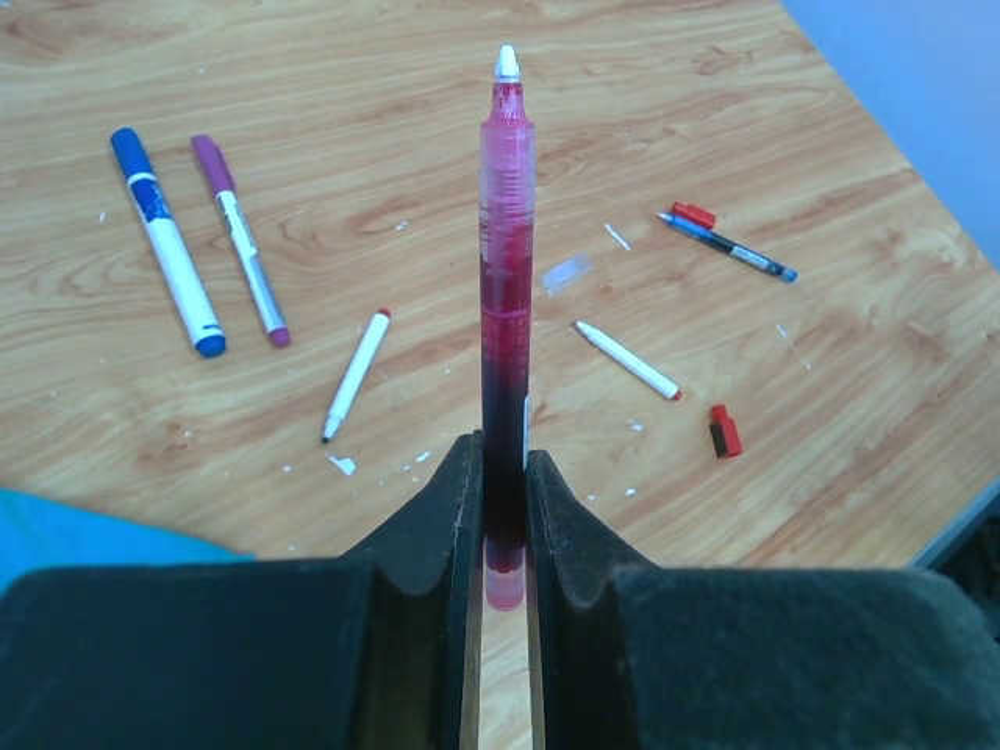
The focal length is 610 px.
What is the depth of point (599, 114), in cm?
48.8
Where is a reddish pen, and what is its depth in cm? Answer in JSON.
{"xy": [505, 133], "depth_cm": 9.8}
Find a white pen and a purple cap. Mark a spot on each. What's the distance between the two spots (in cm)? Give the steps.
White pen: at (658, 382), depth: about 39.3 cm
Purple cap: at (213, 164), depth: about 35.3 cm
Gap across the image: about 29.7 cm
Depth gap = 39.3 - 35.3 = 4.0 cm
Distance = sqrt(gap across the image^2 + depth gap^2) = sqrt(29.7^2 + 4.0^2) = 30.0 cm
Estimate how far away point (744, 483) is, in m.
0.39
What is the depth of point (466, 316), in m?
0.38
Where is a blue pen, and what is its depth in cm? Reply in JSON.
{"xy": [178, 269], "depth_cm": 31.8}
